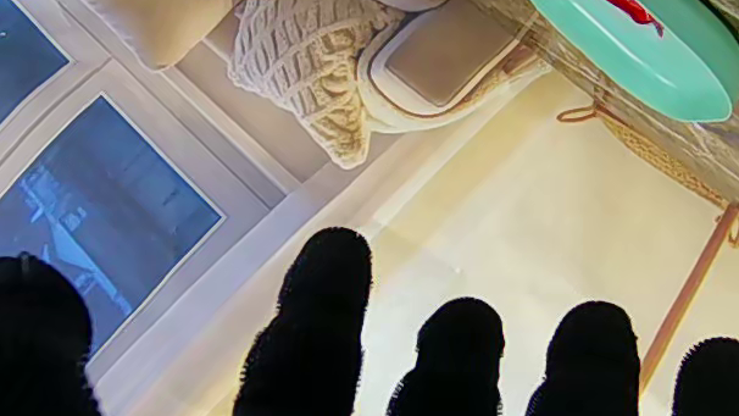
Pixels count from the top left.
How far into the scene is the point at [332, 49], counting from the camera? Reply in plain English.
Roughly 67.4 centimeters from the viewpoint.
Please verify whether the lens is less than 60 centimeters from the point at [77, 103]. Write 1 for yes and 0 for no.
0
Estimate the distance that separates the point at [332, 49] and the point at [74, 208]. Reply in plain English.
My estimate is 32.4 centimeters.
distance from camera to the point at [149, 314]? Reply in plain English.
Close to 65.2 centimeters.
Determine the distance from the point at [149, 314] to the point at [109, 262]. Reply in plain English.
About 7.6 centimeters apart.
